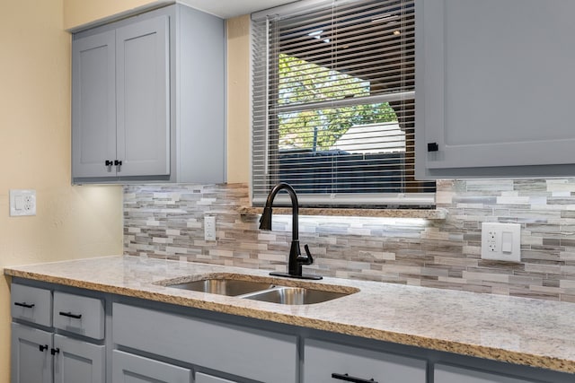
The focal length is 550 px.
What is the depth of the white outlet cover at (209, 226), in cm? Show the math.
Edge pixels: (209, 215), (210, 241)
Real size ≈ 12.9 cm
Size in the image = √((210 − 209)² + (241 − 215)²) = 26 px
Distance = focal length × real size / size in the image = 550 × 12.9 / 26 = 272.9 cm
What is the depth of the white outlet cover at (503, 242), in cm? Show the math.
Edge pixels: (501, 222), (501, 261)
Real size ≈ 13.3 cm
Size in the image = 261 − 222 = 39 px
Distance = focal length × real size / size in the image = 550 × 13.3 / 39 = 187.6 cm
